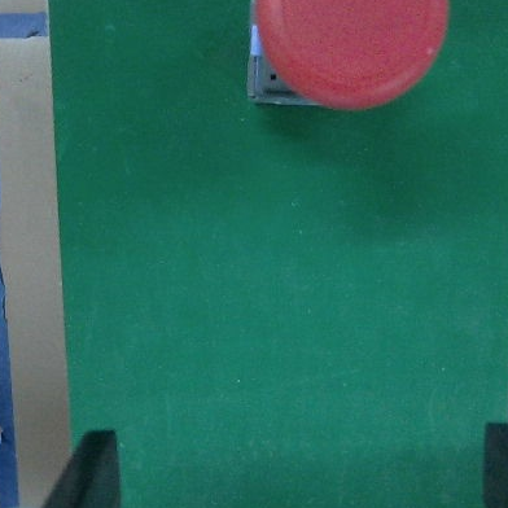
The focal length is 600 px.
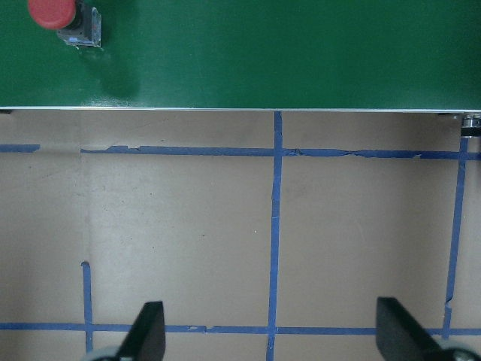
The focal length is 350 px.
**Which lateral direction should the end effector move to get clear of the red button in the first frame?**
left

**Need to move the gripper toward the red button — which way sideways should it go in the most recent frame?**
left

